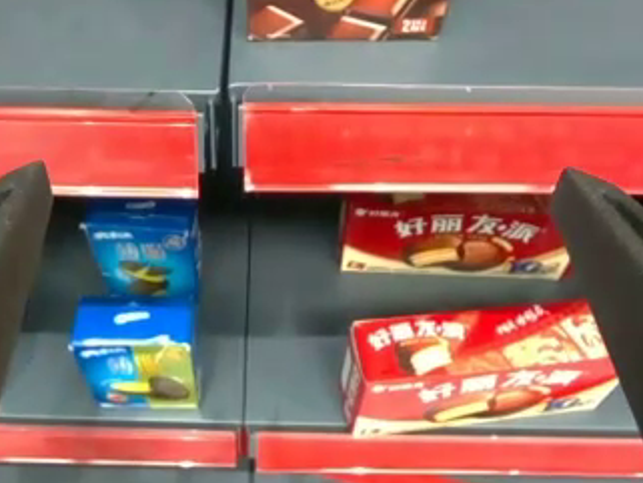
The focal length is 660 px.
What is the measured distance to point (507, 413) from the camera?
64.6 cm

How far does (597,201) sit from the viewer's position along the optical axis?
117mm

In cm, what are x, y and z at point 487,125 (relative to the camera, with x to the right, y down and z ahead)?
(7.9, -5.7, 32.2)

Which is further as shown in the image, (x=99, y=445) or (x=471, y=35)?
(x=99, y=445)

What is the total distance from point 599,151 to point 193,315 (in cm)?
37.5

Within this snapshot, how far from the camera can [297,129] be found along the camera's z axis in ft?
1.050

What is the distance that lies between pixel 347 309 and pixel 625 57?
1.437ft

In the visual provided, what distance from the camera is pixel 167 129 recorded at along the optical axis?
1.016 ft

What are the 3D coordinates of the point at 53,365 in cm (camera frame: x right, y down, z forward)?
(-27.0, 12.5, 63.7)

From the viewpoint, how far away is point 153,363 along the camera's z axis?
0.565 m

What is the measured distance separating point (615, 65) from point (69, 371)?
21.42 inches

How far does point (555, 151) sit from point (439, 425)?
38.9 centimetres

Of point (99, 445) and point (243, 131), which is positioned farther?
point (99, 445)

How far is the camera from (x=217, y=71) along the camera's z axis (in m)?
0.322

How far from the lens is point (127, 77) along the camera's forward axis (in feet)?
1.022

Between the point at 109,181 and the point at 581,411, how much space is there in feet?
1.743

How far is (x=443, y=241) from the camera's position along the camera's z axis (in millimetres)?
709

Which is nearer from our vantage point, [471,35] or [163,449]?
[471,35]

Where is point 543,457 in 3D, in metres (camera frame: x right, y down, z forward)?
(0.212, 0.209, 0.665)

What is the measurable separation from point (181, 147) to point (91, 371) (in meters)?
0.334

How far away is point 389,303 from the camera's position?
730mm
